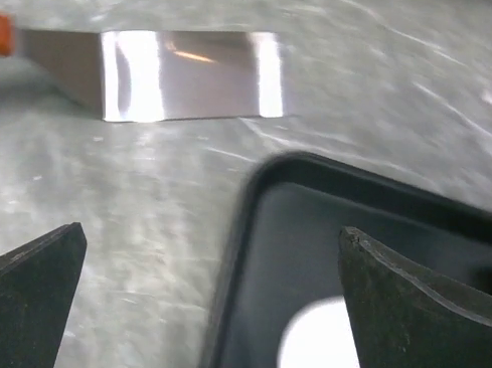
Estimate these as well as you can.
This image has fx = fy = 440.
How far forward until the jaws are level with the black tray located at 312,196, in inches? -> 4.1 in
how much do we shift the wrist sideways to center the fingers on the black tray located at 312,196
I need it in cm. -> 6.5 cm to the right
